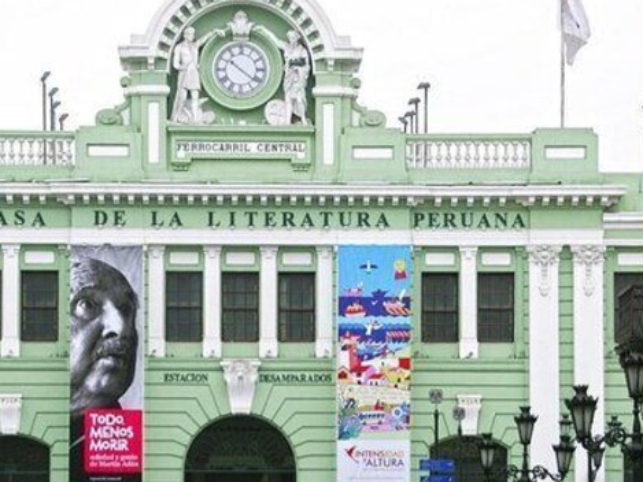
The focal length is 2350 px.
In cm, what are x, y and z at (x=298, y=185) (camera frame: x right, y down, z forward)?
(-59, -140, 5939)

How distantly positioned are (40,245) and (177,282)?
3.62m

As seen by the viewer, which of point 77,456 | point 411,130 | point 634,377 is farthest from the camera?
point 411,130

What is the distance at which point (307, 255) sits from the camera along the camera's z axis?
197ft

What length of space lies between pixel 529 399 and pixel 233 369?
7645 mm

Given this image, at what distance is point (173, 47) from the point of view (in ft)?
197

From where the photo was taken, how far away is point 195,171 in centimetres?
5995

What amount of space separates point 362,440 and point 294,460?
81.4 inches

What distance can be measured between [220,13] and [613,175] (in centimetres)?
1108

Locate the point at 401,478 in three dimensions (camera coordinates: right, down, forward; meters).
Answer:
(2.01, 6.00, 59.11)

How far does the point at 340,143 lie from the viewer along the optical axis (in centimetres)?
6018

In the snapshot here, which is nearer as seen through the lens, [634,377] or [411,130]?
[634,377]

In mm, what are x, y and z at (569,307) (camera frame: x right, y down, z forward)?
(6378, 1710, 60360)

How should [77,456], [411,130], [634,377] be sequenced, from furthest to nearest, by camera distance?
[411,130], [77,456], [634,377]

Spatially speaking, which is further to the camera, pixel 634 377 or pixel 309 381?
pixel 309 381

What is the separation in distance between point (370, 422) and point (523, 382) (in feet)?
13.7

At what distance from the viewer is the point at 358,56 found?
60358mm

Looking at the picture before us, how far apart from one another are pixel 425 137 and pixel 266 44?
4.77 metres

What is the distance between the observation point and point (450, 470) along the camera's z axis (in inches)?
2067

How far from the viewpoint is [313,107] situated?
60.4 metres

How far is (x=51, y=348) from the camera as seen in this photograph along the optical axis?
59.7 metres

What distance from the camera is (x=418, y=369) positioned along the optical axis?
60.0 metres

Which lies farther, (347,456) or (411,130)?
(411,130)
